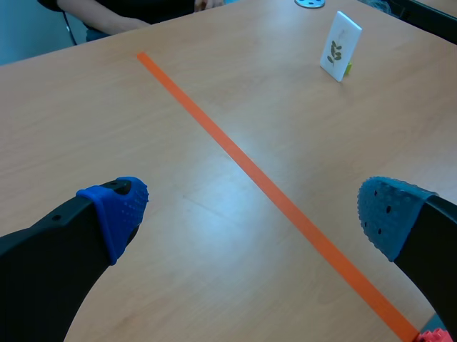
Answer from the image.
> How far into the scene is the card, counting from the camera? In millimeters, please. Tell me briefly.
Approximately 476 millimeters.
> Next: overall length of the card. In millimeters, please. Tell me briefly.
Best guess, 94 millimeters.
